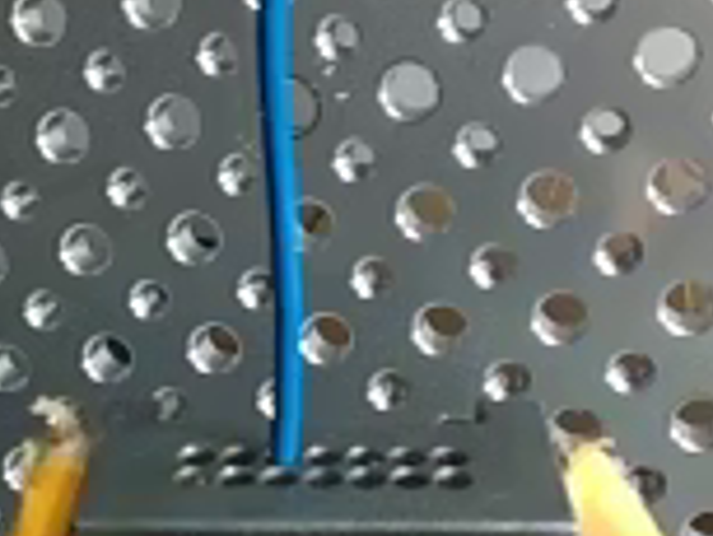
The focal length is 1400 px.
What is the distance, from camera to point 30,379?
0.825 feet

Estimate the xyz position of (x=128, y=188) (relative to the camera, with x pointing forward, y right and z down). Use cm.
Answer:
(24.2, -4.0, -1.4)

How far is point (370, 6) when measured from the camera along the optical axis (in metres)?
0.22

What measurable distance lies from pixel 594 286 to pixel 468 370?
1.00 inches

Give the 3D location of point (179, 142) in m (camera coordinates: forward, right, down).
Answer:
(0.236, -0.030, -0.021)

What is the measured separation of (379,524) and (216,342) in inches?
5.44

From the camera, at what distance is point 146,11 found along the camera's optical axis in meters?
0.23

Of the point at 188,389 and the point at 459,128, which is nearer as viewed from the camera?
the point at 459,128

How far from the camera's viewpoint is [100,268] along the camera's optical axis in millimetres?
244

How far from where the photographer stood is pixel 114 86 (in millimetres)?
236

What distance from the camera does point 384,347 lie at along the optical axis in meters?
0.24

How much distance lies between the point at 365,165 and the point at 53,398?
7.2 centimetres

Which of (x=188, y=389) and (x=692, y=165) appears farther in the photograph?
(x=188, y=389)

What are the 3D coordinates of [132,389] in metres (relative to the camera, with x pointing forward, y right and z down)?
(0.248, -0.040, 0.022)

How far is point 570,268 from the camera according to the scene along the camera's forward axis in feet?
0.75

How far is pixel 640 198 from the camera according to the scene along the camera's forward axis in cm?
22.4

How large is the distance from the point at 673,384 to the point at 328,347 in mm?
57

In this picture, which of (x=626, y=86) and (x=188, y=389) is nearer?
(x=626, y=86)

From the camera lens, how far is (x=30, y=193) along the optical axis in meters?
0.24

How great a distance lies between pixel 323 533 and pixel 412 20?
0.419 feet

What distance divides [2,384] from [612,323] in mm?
110
